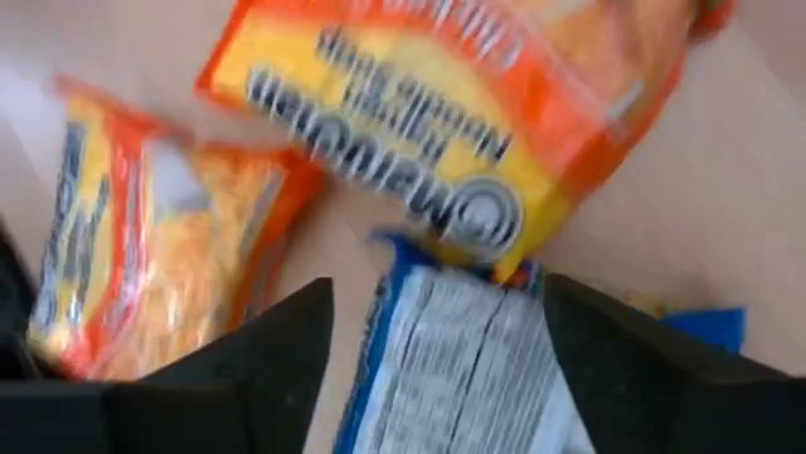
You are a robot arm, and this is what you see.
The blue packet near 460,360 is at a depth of 0.12 m.
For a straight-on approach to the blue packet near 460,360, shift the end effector 0.01 m right and 0.02 m down.
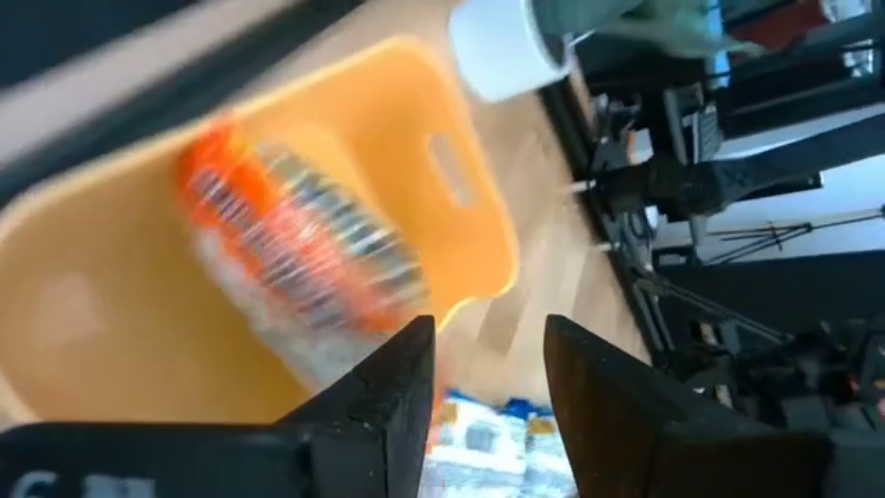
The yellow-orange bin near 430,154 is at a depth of 0.26 m.
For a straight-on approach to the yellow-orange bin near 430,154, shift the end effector 0.02 m left and 0.02 m up.
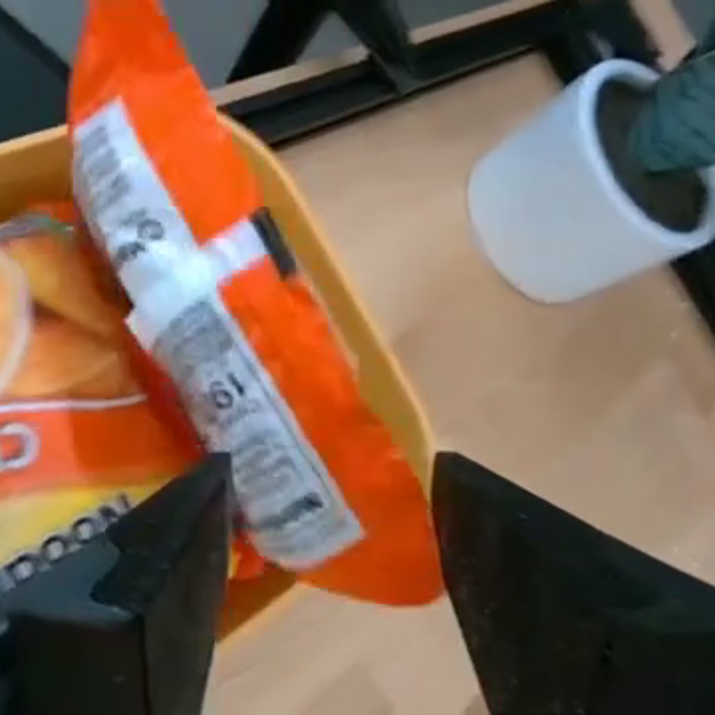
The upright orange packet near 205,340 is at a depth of 0.11 m.
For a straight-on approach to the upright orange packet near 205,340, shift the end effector 0.02 m left and 0.02 m up.
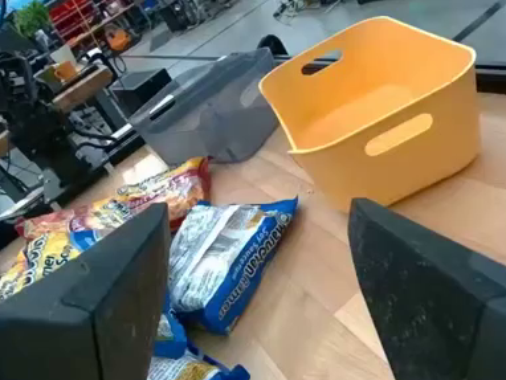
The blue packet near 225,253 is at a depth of 0.32 m.
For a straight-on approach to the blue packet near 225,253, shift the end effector 0.00 m left and 0.13 m down.
